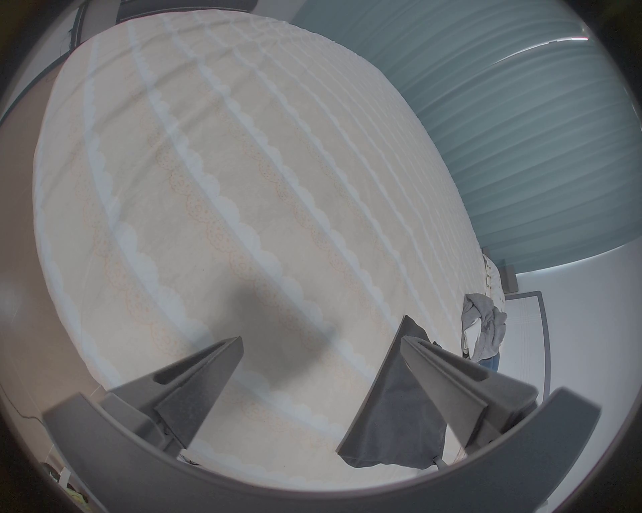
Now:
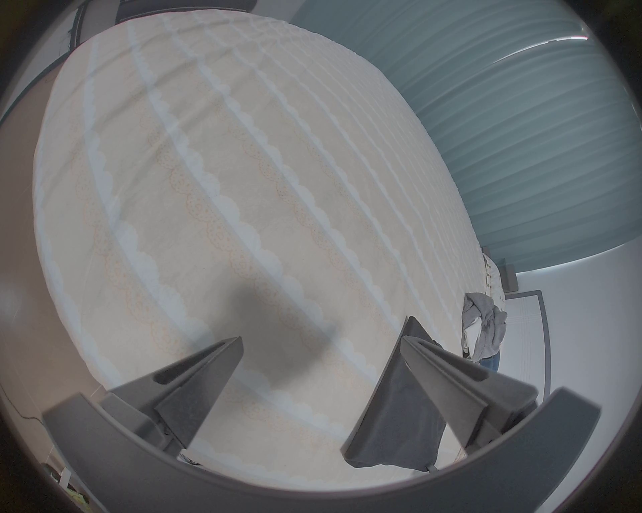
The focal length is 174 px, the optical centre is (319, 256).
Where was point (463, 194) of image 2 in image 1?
[463, 195]
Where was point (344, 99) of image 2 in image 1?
[344, 99]
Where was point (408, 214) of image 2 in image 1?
[408, 215]
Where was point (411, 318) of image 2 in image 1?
[407, 317]
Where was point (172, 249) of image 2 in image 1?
[172, 251]
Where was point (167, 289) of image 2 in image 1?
[167, 290]
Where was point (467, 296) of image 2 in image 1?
[467, 296]
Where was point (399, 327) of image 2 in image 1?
[396, 326]
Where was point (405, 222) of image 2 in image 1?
[405, 223]
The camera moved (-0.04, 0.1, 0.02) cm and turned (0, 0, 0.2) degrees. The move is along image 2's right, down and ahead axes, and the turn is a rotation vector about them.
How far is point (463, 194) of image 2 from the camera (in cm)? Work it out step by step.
In image 1: (463, 195)
Lens distortion: too large to triangulate
Depth ≈ 112.5 cm
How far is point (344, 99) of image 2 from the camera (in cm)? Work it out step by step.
In image 1: (344, 99)
Lens distortion: too large to triangulate
Depth ≈ 28.7 cm
